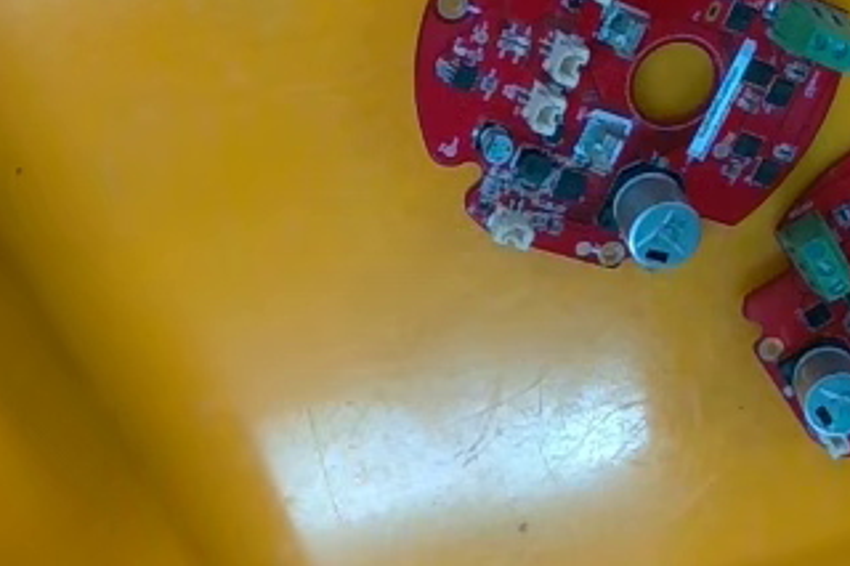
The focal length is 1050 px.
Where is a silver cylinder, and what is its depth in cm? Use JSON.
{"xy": [654, 221], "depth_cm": 21.5}
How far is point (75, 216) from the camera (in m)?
0.232
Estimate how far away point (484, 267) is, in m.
0.243
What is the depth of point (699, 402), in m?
0.264
